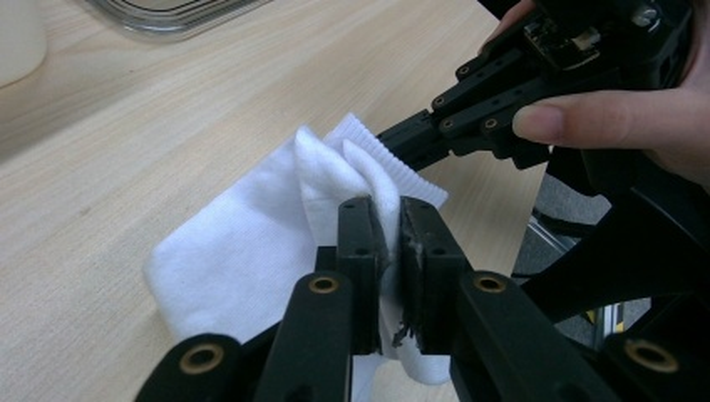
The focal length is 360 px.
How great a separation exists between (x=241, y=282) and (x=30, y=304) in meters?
0.071

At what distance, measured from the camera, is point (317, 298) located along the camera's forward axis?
66 mm

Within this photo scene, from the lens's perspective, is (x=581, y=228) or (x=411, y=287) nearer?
(x=411, y=287)

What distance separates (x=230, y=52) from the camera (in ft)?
0.712

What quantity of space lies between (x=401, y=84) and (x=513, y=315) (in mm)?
239

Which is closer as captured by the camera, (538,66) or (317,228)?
(317,228)

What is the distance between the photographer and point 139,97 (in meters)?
0.179

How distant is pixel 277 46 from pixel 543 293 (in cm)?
41.5

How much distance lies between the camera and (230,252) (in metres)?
0.146

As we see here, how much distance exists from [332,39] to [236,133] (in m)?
0.117

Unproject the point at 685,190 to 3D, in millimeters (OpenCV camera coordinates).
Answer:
(275, -9, 300)

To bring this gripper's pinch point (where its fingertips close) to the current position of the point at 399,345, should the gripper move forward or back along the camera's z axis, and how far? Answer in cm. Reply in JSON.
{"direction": "back", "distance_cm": 2.1}

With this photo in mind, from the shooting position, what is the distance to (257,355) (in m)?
0.063

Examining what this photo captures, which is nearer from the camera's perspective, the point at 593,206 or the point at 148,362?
the point at 148,362

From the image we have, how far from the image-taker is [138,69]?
0.609ft

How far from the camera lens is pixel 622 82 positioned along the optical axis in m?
0.136

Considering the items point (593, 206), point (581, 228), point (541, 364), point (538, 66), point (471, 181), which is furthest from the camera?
point (593, 206)

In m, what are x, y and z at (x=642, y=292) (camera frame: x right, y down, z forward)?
(0.288, 0.091, 0.362)

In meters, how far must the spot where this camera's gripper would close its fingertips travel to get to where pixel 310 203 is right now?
0.032

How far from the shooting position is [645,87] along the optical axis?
0.135 m

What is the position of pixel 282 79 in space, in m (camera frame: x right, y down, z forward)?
(-0.045, -0.075, 0.225)

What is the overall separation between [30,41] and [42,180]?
0.060m

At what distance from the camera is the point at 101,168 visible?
0.157 metres

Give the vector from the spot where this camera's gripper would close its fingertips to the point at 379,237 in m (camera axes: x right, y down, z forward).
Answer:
(-0.003, 0.002, -0.014)

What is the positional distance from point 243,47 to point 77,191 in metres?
0.126

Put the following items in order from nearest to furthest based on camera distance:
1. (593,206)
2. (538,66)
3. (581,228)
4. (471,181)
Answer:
(538,66) → (471,181) → (581,228) → (593,206)

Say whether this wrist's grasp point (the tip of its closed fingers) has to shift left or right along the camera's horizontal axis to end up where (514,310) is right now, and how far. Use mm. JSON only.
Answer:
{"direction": "right", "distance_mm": 17}
